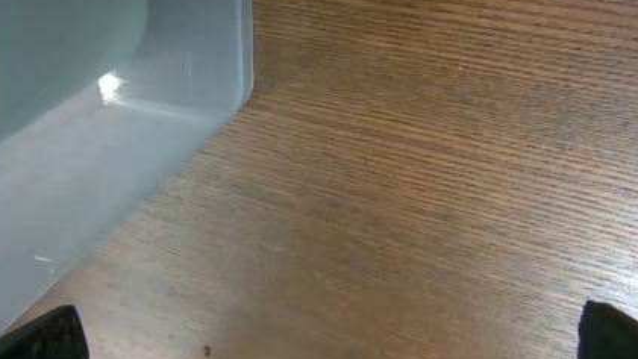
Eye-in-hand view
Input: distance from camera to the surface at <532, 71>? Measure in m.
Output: 0.150 m
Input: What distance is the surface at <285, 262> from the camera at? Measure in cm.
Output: 22.1 cm
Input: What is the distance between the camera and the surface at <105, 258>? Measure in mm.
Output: 266 mm
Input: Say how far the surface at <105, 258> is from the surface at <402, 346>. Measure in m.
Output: 0.161 m
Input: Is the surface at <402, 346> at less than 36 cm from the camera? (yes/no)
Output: Yes
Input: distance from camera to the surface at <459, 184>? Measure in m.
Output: 0.175 m
